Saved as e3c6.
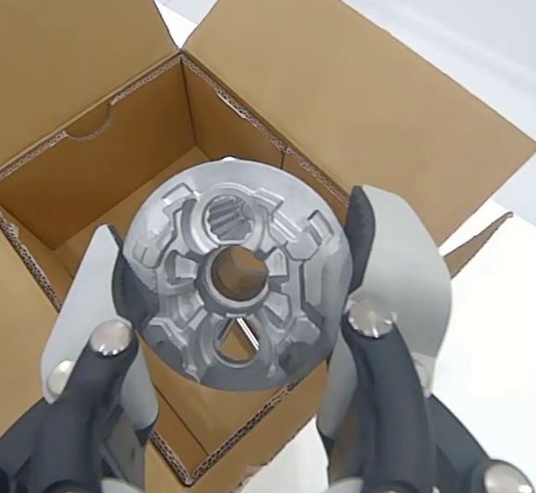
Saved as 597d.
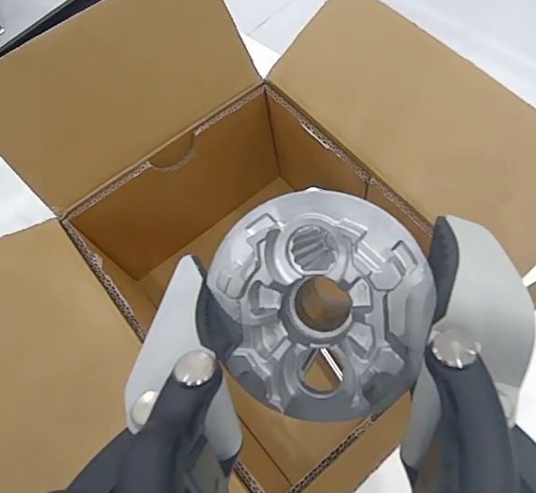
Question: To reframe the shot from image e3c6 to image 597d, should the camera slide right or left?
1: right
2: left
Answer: 2

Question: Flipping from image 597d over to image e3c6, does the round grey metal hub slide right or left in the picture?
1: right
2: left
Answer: 2

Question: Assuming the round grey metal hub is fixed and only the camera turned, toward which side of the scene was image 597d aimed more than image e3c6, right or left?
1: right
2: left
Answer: 2

